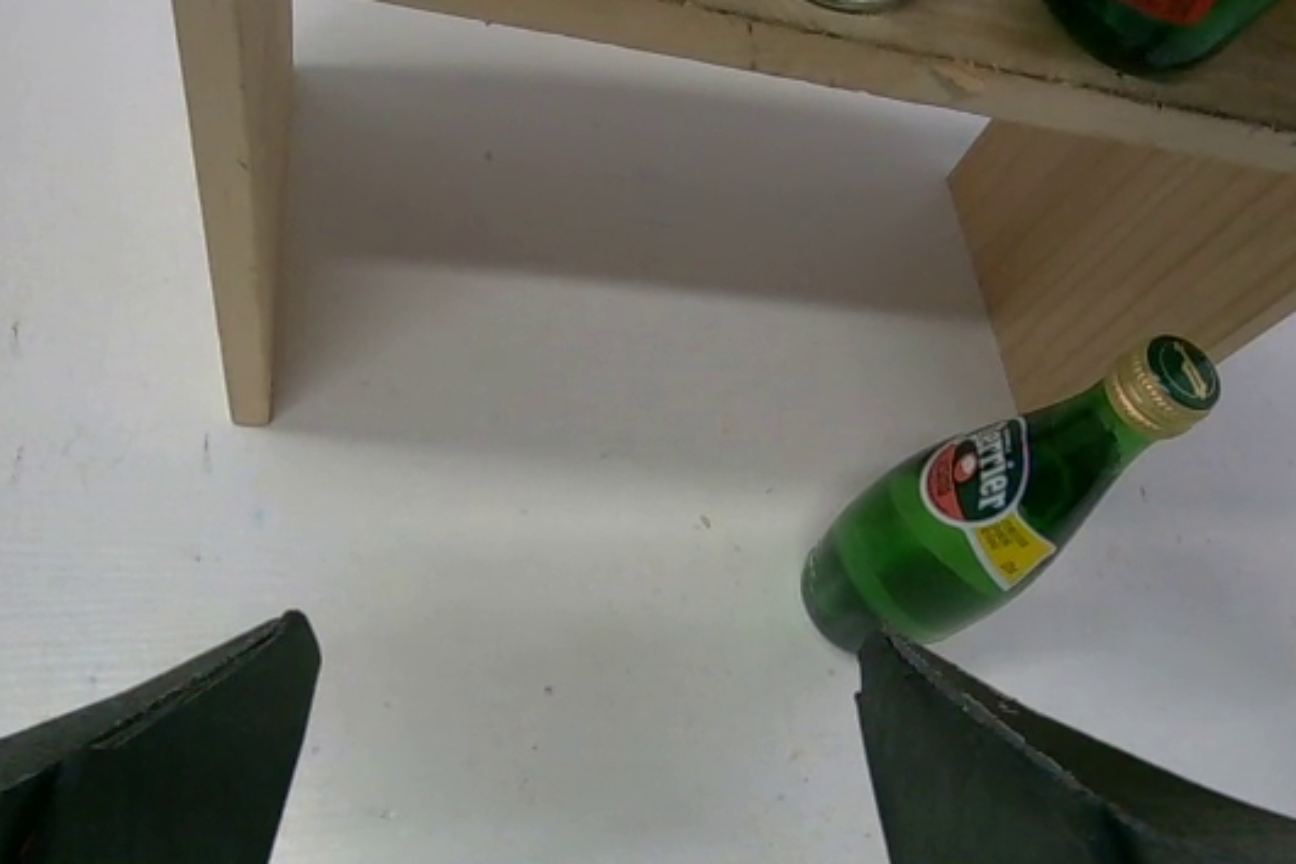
To grasp the bottle near x=957, y=528, the gripper must open about 49 mm.
